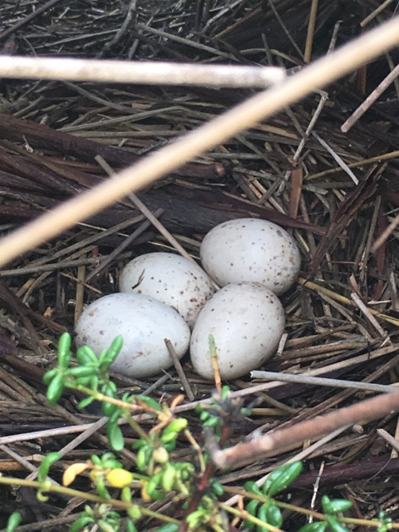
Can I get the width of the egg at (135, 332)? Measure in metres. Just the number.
0.03
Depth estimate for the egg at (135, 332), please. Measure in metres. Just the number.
0.37
